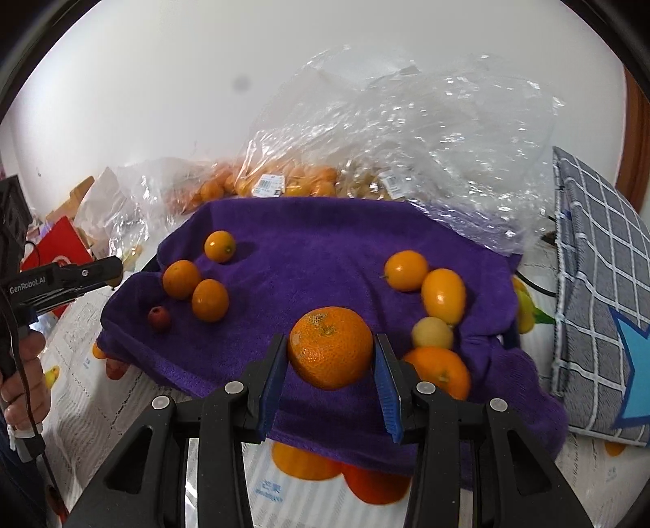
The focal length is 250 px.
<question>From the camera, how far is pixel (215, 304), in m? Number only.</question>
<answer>0.180</answer>
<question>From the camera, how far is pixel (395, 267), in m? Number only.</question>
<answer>0.181</answer>
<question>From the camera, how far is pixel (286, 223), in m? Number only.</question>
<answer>0.268</answer>
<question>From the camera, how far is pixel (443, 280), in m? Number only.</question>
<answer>0.158</answer>
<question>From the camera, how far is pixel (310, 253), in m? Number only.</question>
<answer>0.240</answer>
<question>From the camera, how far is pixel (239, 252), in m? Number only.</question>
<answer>0.258</answer>
